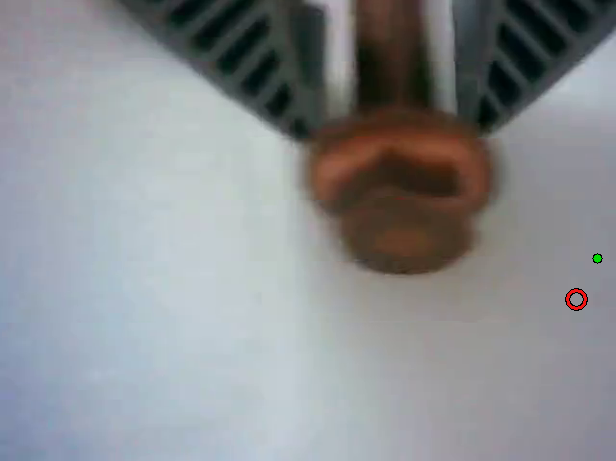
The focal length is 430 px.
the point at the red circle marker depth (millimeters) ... 134
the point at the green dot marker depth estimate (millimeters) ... 127
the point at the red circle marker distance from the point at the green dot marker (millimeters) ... 15
